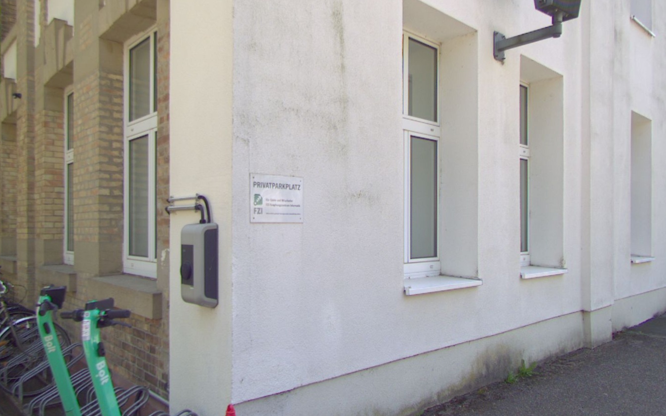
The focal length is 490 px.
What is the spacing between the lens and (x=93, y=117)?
4.78 m

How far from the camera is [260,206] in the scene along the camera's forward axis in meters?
2.92

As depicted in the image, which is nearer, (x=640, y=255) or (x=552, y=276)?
(x=552, y=276)

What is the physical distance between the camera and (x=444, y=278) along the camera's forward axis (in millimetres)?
4749

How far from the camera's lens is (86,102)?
4.92 m

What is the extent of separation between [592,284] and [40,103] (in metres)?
7.51

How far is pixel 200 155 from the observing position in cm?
305

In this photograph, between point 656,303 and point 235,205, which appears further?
point 656,303

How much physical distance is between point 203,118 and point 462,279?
262 cm

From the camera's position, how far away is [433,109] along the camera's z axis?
5064mm

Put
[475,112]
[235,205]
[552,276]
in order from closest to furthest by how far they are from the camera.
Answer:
[235,205] < [475,112] < [552,276]

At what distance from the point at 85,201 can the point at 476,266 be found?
13.1 feet

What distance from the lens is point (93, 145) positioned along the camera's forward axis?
479 cm

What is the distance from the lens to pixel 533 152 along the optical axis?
646 centimetres

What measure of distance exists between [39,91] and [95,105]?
228 cm

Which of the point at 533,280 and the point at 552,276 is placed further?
the point at 552,276

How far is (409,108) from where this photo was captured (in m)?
4.68

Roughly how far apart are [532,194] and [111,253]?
16.6 ft

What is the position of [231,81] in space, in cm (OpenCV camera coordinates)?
(-60, -71, 284)

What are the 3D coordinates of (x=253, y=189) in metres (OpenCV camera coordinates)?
(-0.47, -0.10, 2.85)

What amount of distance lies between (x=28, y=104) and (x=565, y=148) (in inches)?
275

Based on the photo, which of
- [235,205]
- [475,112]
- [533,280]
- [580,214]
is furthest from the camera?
[580,214]

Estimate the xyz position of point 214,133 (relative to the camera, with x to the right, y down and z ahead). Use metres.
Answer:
(-0.72, -0.43, 2.93)
